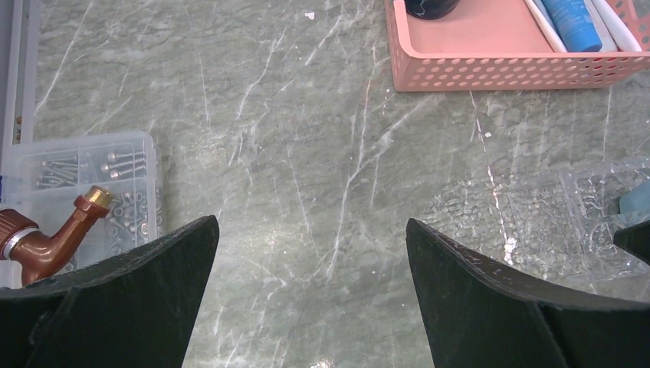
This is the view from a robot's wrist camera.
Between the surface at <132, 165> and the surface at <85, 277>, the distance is 11.5 in.
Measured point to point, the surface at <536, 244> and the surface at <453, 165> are 4.8 in apart.
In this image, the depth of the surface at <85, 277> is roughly 3.1 in.
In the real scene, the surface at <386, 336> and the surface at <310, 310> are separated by 3.2 in, point to point.
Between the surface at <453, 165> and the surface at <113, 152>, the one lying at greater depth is the surface at <453, 165>.
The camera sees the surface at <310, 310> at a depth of 13.2 in.
